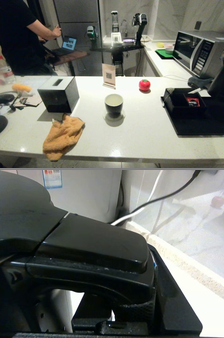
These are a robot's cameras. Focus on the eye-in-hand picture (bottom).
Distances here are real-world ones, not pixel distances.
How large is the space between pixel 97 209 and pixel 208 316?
44.8 centimetres

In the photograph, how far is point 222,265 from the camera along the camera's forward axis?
40.6 cm

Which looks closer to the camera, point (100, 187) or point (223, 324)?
point (223, 324)

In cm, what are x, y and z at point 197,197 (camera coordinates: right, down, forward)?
(22.7, -15.0, 39.4)

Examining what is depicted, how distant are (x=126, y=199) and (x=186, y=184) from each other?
0.229m

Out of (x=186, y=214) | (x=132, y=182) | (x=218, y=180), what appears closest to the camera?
(x=218, y=180)

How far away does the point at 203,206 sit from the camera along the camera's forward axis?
0.391 meters

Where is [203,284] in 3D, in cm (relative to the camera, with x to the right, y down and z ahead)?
(27.1, 8.9, 43.8)

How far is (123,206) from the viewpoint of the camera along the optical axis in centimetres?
59.8

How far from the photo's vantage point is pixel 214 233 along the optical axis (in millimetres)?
394

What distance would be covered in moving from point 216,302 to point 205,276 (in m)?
0.074

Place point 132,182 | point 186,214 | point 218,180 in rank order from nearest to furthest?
point 218,180, point 186,214, point 132,182

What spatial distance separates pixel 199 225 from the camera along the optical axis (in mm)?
417

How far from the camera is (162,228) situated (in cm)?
51.8

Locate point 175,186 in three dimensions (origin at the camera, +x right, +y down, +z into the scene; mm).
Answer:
(182, -190, 427)

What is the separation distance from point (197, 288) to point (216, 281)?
0.053 meters

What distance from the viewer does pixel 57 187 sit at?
0.394 meters

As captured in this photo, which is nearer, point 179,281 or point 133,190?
point 179,281

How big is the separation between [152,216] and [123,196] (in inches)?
5.45

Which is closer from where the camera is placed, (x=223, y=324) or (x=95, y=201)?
(x=223, y=324)

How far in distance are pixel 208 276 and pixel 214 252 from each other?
69mm

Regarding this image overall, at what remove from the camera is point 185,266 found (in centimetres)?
47.3

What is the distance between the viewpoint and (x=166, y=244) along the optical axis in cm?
51.9
